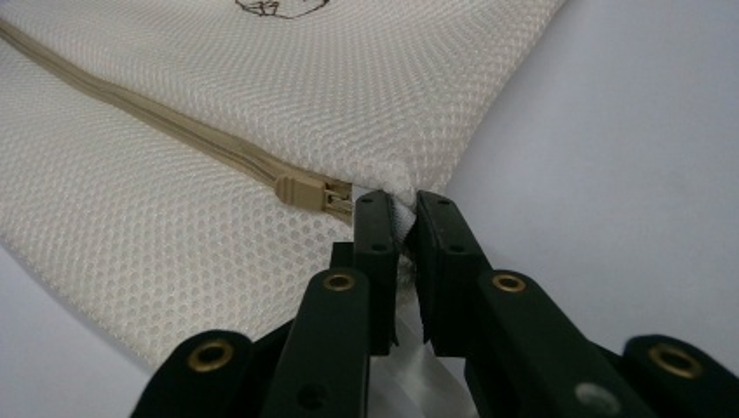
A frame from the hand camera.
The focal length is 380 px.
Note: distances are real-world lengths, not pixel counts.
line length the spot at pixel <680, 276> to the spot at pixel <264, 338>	12.8 cm
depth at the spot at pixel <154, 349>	9.8 cm
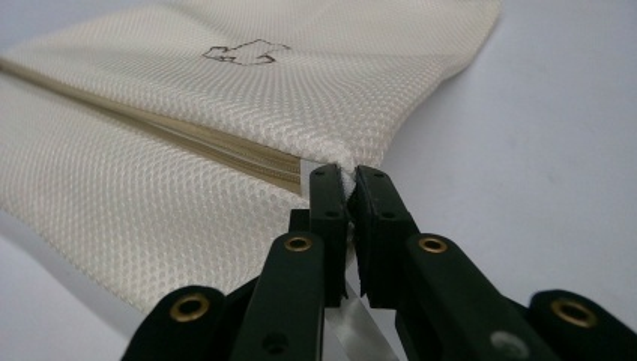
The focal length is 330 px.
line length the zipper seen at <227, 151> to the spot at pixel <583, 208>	18.2 cm
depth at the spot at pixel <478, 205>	17.1 cm
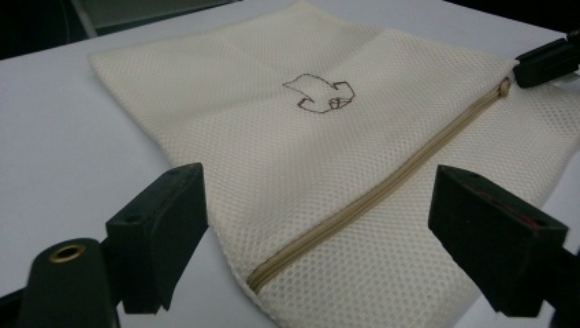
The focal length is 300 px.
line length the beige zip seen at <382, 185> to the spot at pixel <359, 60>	17.8 cm
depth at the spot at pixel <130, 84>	28.4 cm
